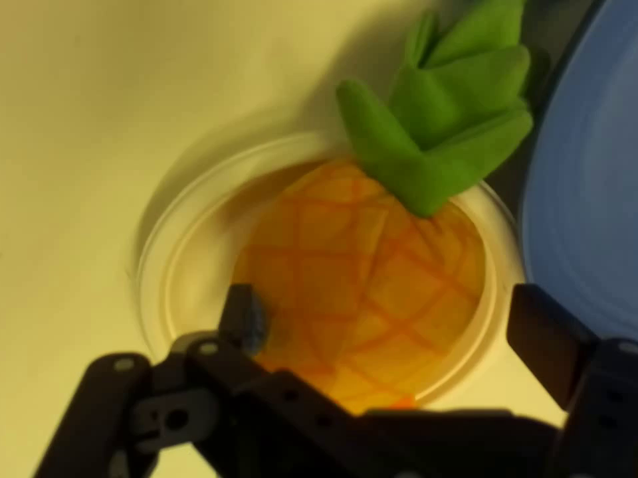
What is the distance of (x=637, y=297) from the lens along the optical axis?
0.243 metres

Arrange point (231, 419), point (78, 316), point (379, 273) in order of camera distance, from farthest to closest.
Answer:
point (78, 316), point (379, 273), point (231, 419)

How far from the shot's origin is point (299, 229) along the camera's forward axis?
15.3 cm

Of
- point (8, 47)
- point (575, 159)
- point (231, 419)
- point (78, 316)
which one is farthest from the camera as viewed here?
point (78, 316)

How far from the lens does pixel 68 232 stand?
21.1 centimetres

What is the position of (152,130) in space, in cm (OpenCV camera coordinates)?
(-6.6, -4.3, 18.9)

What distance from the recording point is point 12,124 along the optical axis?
0.183 m

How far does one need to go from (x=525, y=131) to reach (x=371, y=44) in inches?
2.55

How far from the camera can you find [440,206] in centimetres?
15.4

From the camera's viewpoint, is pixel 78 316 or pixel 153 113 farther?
pixel 78 316

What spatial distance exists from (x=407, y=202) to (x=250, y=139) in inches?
2.97

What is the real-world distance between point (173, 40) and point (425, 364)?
0.466 ft

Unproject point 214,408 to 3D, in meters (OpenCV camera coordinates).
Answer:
(-0.024, 0.039, 0.112)

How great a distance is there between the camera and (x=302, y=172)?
19.4 cm

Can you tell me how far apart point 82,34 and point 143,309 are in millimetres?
120

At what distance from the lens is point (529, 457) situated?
0.087 meters

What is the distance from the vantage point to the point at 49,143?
0.619ft

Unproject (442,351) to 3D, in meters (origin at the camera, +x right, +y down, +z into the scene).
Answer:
(0.040, 0.037, 0.162)

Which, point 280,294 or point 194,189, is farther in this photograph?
point 194,189

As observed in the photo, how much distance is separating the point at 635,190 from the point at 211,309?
0.195m

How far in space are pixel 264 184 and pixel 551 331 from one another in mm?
116

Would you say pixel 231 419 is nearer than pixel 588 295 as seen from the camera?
Yes

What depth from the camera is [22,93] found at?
0.177 metres
